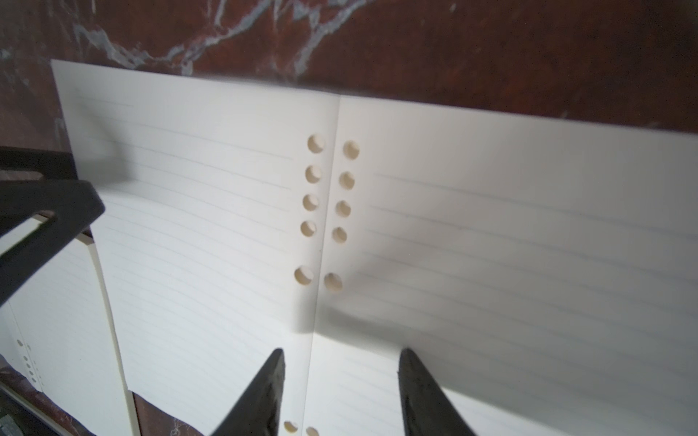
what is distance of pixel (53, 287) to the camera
Roughly 18cm.
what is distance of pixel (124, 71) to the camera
Roughly 11cm.
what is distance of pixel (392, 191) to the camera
Roughly 8cm.
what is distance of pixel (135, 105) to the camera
Roughly 11cm.
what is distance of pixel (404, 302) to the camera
Roughly 9cm.
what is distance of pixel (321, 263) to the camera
Roughly 10cm.
